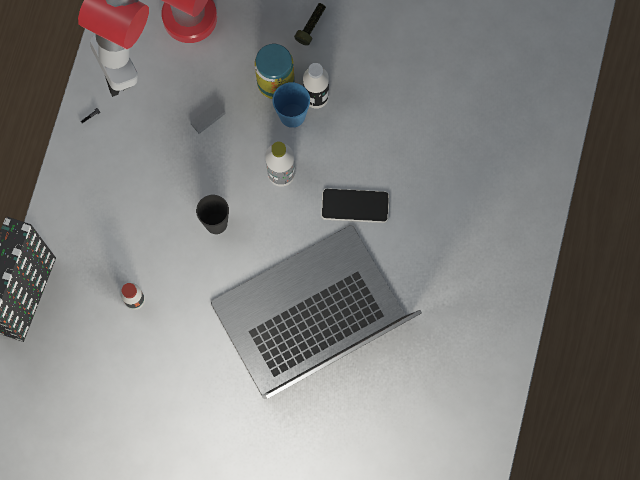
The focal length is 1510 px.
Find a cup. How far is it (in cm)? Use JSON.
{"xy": [291, 104], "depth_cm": 328.7}
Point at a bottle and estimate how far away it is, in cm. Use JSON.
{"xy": [132, 296], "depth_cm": 309.2}
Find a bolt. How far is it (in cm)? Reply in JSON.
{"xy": [310, 25], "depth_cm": 330.8}
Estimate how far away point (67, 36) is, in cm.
422.7
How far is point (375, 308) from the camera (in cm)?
316.2
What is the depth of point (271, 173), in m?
3.173
